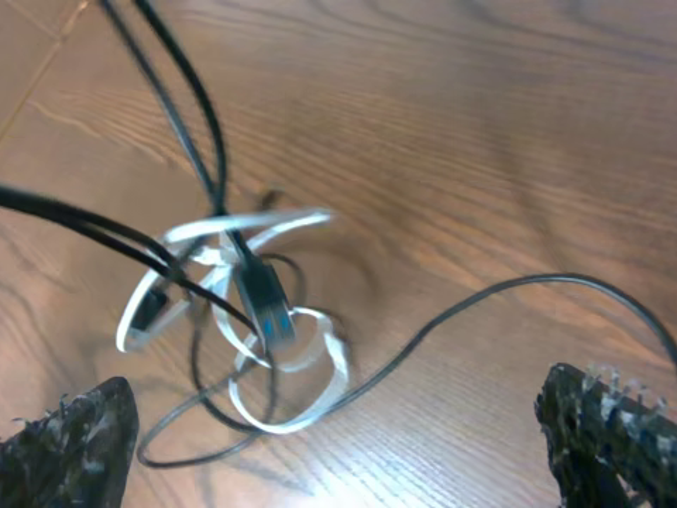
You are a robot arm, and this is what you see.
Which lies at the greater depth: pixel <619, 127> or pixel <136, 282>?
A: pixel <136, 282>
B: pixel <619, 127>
A
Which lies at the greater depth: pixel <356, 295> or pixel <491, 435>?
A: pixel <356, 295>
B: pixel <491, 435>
A
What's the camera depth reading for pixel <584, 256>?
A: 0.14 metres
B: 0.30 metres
B
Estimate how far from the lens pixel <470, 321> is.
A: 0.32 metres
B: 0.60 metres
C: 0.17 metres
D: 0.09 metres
A
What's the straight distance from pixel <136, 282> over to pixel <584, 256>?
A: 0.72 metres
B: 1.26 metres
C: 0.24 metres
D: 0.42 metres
D
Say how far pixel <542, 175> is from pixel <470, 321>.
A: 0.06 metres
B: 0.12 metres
B
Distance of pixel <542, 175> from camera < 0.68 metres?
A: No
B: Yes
B
